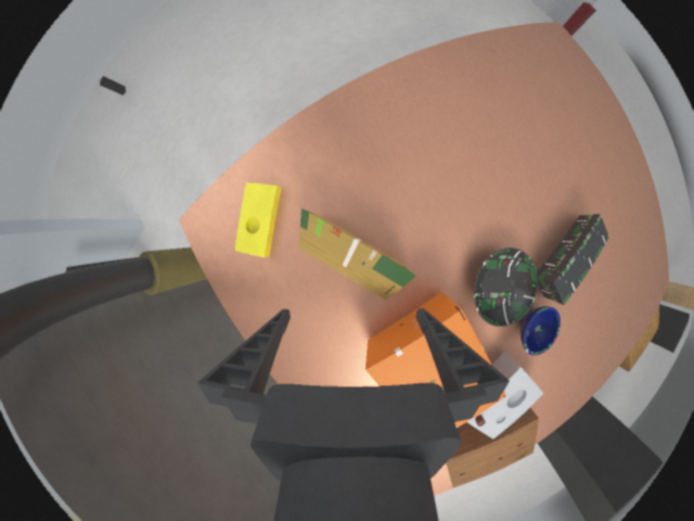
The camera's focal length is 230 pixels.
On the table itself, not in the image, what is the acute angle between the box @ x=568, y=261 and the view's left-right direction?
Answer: ~42 degrees
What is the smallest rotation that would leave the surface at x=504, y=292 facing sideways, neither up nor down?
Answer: ~90 degrees
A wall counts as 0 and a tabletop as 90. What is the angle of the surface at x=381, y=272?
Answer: ~37 degrees
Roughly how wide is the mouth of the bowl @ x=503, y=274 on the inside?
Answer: ~10.9 centimeters
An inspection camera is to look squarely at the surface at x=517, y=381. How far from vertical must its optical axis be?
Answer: ~0 degrees
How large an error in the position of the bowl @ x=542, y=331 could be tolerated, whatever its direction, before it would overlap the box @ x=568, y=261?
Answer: ~1.0 centimeters
